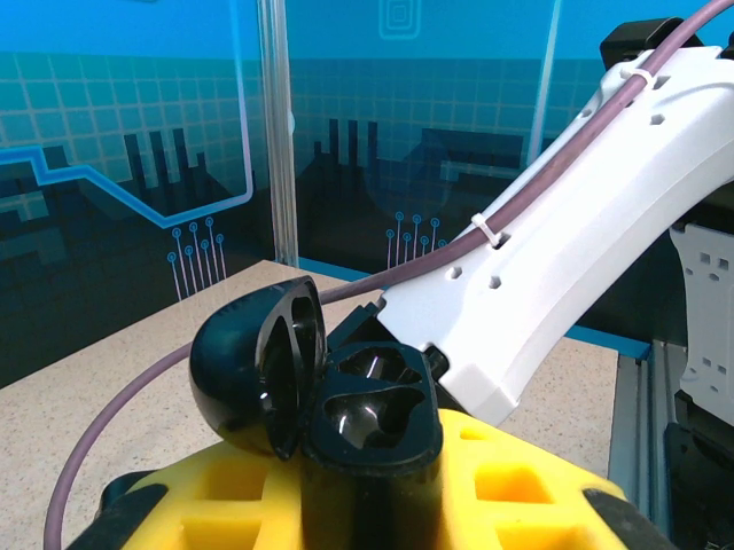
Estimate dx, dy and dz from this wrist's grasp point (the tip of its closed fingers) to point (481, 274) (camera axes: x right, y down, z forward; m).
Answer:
(0.043, -0.034, 0.081)

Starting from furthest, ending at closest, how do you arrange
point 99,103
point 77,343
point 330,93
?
point 330,93, point 77,343, point 99,103

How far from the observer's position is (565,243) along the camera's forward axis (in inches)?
6.54

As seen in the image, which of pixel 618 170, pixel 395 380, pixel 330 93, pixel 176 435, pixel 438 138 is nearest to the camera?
pixel 395 380

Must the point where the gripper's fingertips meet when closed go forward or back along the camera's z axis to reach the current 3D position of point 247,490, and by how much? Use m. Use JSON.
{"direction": "back", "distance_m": 0.027}

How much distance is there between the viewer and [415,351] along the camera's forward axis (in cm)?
9.1

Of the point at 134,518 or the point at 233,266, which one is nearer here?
the point at 134,518

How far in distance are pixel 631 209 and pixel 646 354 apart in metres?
0.646

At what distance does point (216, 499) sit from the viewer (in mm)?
65

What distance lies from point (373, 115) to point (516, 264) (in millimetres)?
712

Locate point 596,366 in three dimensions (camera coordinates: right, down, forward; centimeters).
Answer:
(33.3, 13.3, 64.1)

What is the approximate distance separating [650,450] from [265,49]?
88.5 cm

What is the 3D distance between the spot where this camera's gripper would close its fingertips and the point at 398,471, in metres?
0.035

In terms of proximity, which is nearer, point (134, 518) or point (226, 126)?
point (134, 518)

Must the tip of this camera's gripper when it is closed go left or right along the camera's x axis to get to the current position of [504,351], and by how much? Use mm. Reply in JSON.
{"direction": "right", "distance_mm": 50}

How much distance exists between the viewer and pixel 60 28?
560 mm

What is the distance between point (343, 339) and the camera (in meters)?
0.200

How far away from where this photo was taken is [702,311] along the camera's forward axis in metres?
0.298

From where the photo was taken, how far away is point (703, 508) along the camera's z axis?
412 mm

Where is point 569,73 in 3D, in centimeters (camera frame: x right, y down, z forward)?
(29.4, -29.1, 64.2)

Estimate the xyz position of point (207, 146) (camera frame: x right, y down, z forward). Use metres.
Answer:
(-0.285, -0.229, 0.792)

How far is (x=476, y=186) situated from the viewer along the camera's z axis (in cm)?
76.8

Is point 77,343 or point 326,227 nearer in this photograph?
point 77,343

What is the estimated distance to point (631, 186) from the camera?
0.166 metres

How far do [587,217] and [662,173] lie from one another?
0.033m

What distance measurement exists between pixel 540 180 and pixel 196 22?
0.747 metres

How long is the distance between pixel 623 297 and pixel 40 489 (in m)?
0.803
